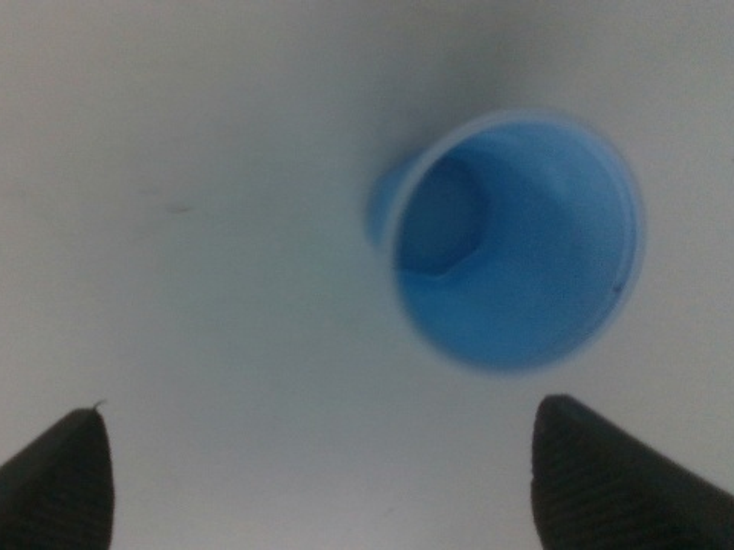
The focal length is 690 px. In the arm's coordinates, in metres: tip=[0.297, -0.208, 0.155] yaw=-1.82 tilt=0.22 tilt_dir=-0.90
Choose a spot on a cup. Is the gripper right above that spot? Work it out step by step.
Cup: at (505, 213)
Where the gripper would land: (264, 281)
Offset right in the picture ≈ 0.084 m
Offset up in the picture ≈ 0.021 m
Picture right, in the arm's axes = (cos(yaw), sin(yaw)) = (cos(-1.82), sin(-1.82)) = (-0.247, -0.969)
Picture up, in the arm's axes = (-sin(yaw), cos(yaw)) = (0.969, -0.247)
Move = offset right × picture right + offset up × picture up = 0.084 × (-0.247, -0.969) + 0.021 × (0.969, -0.247) = (0.000, -0.087) m
New position = tip + move = (0.297, -0.208) + (0.000, -0.087) = (0.297, -0.295) m
Length of the move = √(0.000² + (-0.087)²) = 0.087 m
Lined up (within 0.02 m)? 0.087 ≥ 0.02, so no
